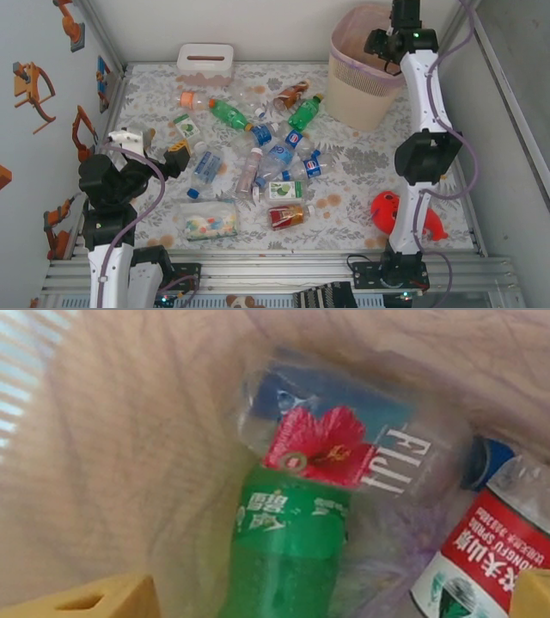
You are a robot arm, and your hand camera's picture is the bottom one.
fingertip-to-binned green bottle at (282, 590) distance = 0.217m
